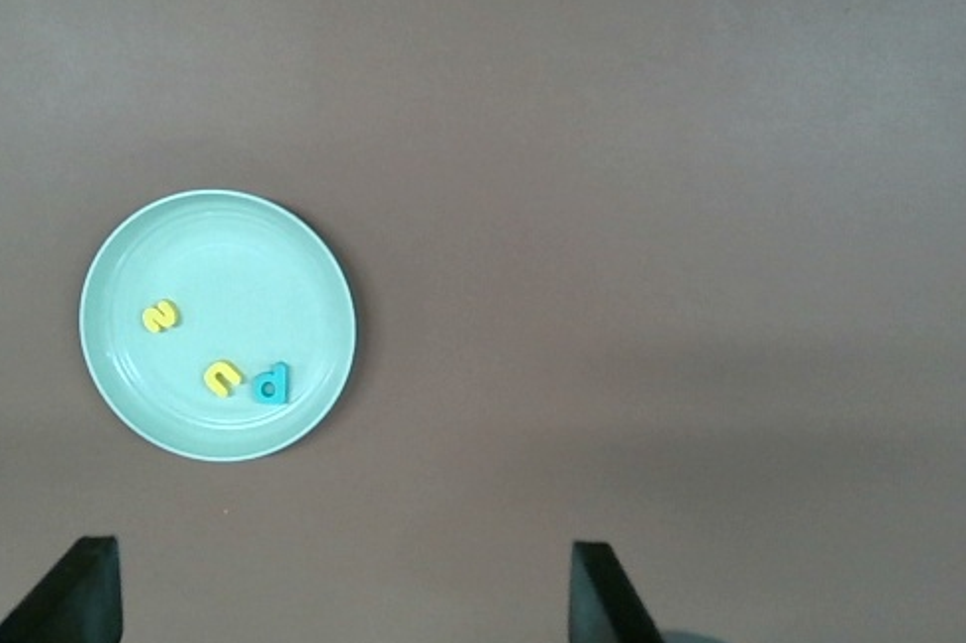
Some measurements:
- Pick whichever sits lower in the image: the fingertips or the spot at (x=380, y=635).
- the spot at (x=380, y=635)
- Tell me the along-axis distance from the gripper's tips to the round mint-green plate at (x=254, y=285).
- about 41 cm
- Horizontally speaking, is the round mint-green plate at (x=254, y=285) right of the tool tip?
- no
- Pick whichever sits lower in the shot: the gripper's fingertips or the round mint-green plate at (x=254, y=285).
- the gripper's fingertips
